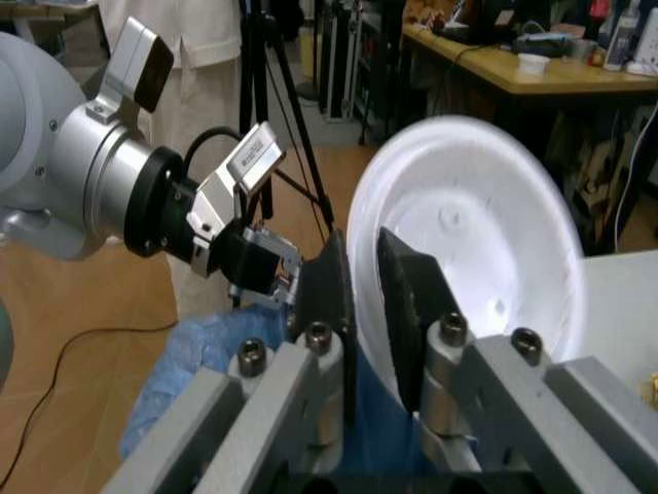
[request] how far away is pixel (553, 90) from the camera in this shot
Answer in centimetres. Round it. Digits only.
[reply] 113
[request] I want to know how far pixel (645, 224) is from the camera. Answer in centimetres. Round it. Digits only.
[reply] 204
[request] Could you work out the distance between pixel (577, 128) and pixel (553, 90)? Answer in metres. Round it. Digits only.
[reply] 1.14
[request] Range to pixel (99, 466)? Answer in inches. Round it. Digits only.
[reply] 40
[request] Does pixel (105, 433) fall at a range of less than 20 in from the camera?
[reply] no
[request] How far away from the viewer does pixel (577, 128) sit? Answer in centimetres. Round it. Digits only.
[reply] 198
